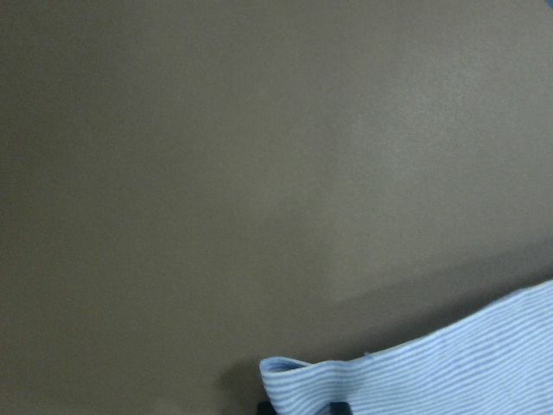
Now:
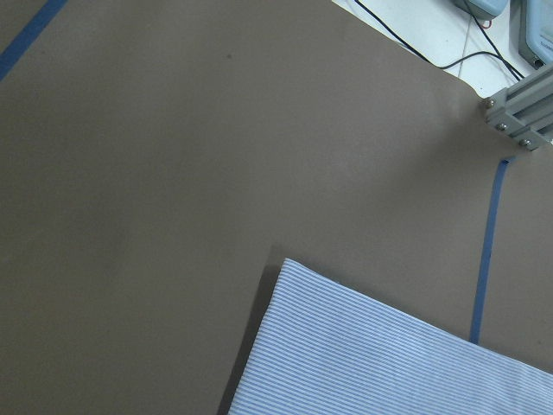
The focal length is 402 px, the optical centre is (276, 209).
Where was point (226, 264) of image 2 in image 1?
out of view
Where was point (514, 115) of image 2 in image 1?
out of view
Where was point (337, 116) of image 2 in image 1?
out of view
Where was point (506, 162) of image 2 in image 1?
out of view
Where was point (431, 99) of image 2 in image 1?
out of view
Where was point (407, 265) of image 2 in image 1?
out of view
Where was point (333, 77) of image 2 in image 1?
out of view
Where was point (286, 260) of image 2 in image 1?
out of view
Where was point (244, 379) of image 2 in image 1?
out of view
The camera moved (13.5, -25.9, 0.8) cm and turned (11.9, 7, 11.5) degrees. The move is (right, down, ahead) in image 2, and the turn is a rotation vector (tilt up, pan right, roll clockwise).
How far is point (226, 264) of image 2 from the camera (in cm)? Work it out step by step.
In image 1: out of view, so can't triangulate
Estimated depth ≈ 27.1 cm
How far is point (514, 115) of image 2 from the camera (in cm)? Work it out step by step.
In image 1: out of view, so can't triangulate
Estimated depth ≈ 38.5 cm
